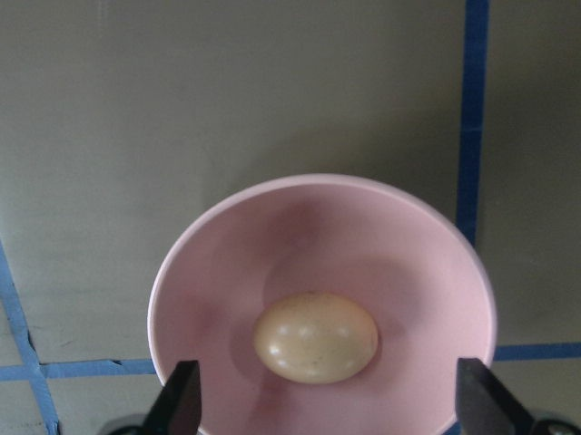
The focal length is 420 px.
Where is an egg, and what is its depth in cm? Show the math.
Position in the image: (315, 337)
Edges: (253, 338), (378, 338)
Span in pixels = 378 − 253 = 125 px
Real span ≈ 5.8 cm
Depth = focal length × real span ÷ span in pixels = 420 × 5.8 ÷ 125 = 19.5 cm
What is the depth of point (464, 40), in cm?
17.9
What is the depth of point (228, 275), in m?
0.20
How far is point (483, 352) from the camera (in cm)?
16.4
